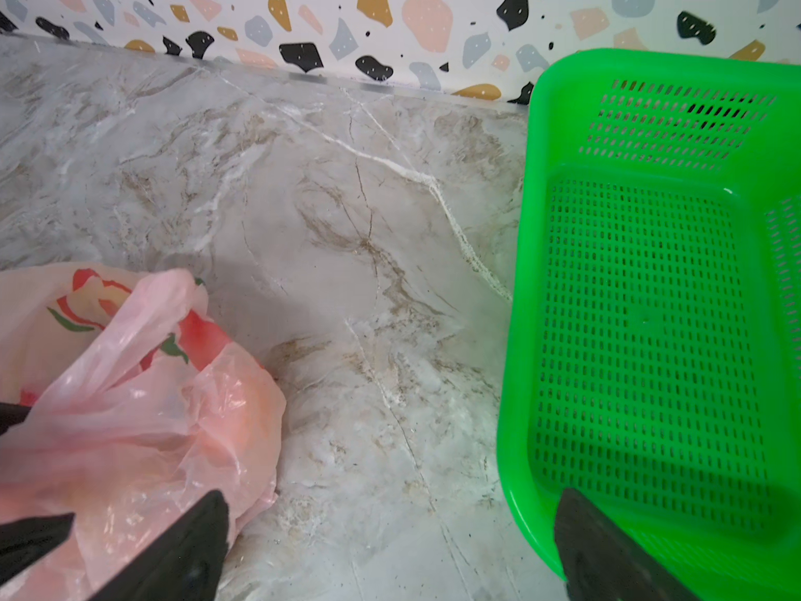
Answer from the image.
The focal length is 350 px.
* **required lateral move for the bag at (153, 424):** left
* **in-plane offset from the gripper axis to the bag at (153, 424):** 145 mm to the left, 63 mm down
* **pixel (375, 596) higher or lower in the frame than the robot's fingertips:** lower
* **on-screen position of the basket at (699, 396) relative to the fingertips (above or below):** above
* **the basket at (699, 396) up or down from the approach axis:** down
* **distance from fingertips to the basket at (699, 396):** 310 mm
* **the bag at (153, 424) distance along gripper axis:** 94 mm
